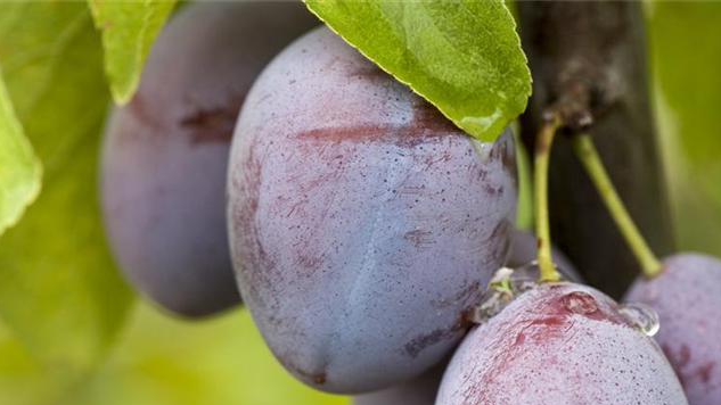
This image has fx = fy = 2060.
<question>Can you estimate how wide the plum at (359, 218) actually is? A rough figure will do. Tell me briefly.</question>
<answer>Something like 38 millimetres.</answer>
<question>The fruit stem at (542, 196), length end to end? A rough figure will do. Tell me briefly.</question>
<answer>Roughly 22 millimetres at its longest.</answer>
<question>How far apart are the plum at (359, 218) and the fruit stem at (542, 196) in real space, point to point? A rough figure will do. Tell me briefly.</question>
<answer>Approximately 26 millimetres.</answer>
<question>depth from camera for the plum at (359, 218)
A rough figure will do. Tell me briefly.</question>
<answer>That's 268 millimetres.</answer>
